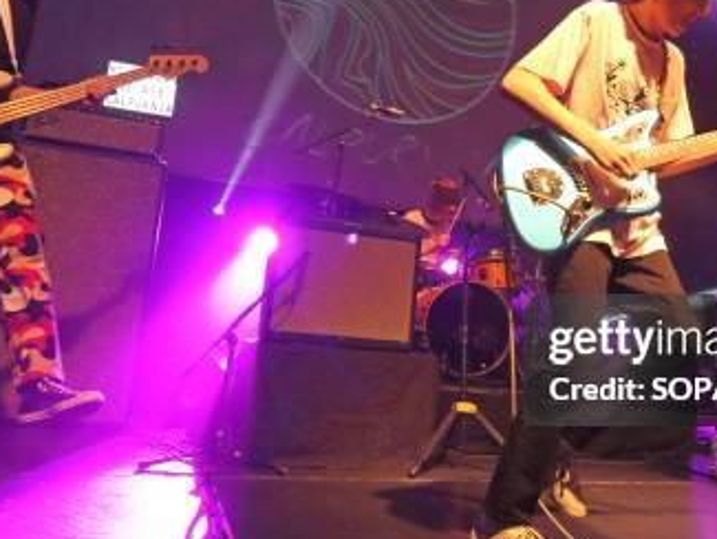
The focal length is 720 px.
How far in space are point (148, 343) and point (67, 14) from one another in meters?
2.57

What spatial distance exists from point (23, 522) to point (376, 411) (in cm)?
186

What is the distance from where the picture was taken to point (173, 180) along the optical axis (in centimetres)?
563

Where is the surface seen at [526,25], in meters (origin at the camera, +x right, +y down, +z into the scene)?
(1.61, -2.33, 6.62)

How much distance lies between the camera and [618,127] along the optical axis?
86.9 inches

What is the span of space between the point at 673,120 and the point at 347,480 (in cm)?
209

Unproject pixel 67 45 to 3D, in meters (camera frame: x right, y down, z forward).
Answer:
(-2.19, -1.70, 5.46)

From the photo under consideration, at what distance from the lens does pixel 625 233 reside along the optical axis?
216 centimetres

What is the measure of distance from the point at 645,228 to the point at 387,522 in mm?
1402

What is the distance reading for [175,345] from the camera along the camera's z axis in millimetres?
5391

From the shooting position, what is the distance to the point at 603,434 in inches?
81.6

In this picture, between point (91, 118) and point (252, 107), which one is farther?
point (252, 107)

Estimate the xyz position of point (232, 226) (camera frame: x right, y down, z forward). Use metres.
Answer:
(-0.98, -0.35, 5.71)

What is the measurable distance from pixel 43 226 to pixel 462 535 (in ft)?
8.63

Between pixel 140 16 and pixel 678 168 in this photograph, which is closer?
pixel 678 168

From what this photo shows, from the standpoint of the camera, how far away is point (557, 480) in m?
3.20

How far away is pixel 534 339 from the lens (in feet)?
6.97

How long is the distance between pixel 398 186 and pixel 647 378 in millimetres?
4207

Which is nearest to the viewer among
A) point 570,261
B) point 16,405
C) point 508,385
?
point 570,261

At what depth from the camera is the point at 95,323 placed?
3.91 m

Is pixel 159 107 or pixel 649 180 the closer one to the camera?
pixel 649 180

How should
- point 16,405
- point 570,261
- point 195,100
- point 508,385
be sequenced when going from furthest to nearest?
point 195,100
point 508,385
point 16,405
point 570,261

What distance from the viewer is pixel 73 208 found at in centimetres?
391
